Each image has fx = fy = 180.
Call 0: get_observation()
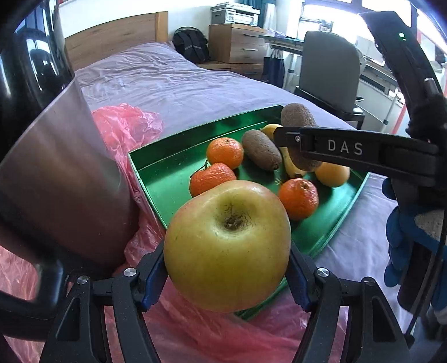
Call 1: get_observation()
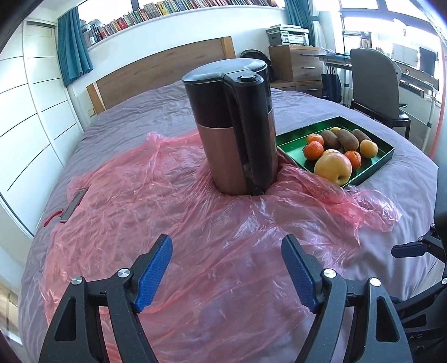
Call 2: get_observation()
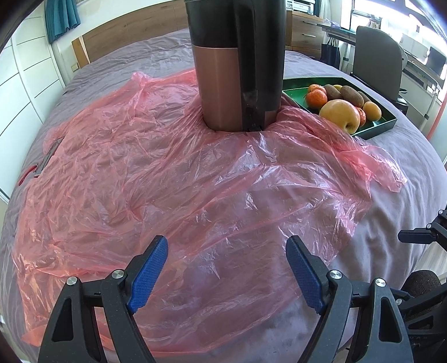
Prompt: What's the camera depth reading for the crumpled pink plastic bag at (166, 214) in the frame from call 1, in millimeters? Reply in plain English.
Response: Maybe 318 millimeters.

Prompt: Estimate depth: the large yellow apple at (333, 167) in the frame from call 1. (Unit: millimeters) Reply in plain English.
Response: Depth: 257 millimeters.

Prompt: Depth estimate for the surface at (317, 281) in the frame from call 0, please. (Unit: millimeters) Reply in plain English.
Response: I'd say 63 millimeters.

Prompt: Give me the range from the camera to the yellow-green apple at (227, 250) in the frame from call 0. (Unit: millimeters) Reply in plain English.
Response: It's roughly 66 millimeters from the lens.

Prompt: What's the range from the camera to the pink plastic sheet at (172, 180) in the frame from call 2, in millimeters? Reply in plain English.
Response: Somewhere near 216 millimeters.

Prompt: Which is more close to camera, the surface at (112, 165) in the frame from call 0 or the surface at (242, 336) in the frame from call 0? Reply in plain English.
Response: The surface at (242, 336) in the frame from call 0, it seems.

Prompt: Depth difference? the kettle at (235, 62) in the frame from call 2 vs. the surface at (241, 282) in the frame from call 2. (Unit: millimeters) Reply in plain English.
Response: That's about 47 millimeters.

